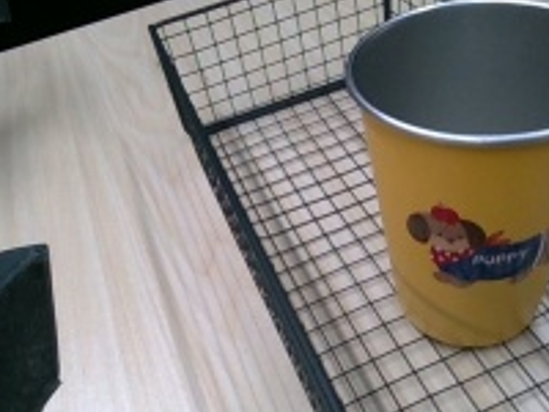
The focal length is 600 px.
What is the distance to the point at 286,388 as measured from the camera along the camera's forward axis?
240 mm

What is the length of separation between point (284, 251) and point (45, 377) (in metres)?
0.210

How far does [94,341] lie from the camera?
0.899 feet

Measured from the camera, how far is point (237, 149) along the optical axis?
363 millimetres

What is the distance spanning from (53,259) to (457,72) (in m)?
0.224

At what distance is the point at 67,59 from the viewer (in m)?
0.496

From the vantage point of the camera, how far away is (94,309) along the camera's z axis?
0.948ft

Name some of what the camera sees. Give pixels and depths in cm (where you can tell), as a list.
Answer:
- basket [253, 232]
- cup [487, 207]: 17.5 cm

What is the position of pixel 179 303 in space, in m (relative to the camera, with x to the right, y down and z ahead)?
(-0.045, 0.046, 0.282)

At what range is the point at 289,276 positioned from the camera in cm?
28.2

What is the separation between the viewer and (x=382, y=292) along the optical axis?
0.266 m

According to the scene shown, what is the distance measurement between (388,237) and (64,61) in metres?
0.371

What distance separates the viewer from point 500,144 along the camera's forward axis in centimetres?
15.4

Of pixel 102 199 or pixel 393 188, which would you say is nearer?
pixel 393 188

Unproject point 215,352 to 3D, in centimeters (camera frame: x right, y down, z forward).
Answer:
(-2.6, 6.4, 25.8)

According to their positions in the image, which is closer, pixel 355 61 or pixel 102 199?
pixel 355 61

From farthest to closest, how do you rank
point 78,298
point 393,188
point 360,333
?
point 78,298 → point 360,333 → point 393,188

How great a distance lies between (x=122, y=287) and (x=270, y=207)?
0.087 metres
